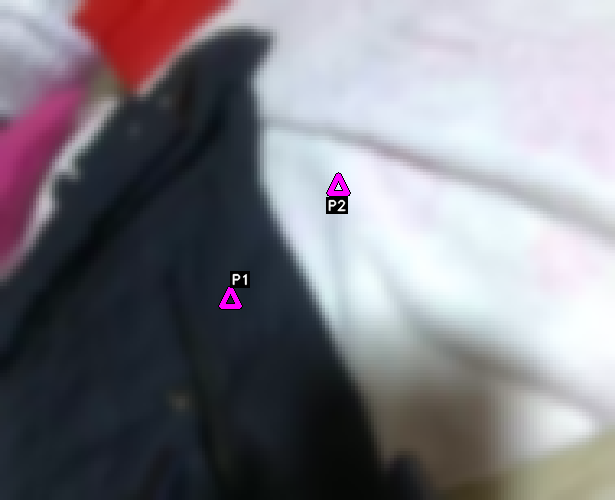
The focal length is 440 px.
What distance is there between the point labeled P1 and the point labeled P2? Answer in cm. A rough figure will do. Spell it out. eight centimetres
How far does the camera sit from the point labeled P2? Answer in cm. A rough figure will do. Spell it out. twenty-two centimetres
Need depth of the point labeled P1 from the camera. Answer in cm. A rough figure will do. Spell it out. twenty-one centimetres
